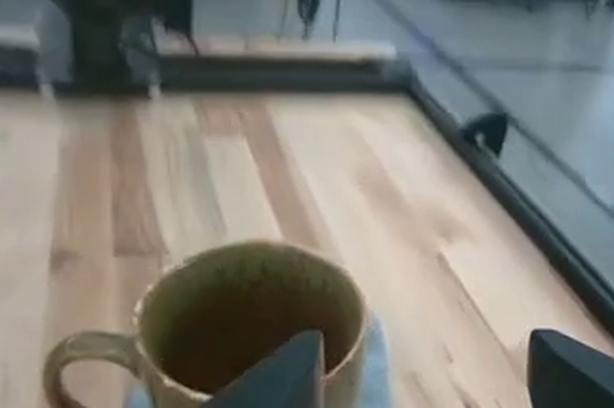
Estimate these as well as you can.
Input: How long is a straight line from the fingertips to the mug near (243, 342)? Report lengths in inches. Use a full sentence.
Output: The gap between the jaw tips and the mug near (243, 342) is about 9.6 inches.
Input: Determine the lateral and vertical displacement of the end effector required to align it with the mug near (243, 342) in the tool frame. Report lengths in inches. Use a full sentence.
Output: The in-plane displacement from the gripper axis to the mug near (243, 342) amounts to 3.1 inches left and 4.4 inches down.
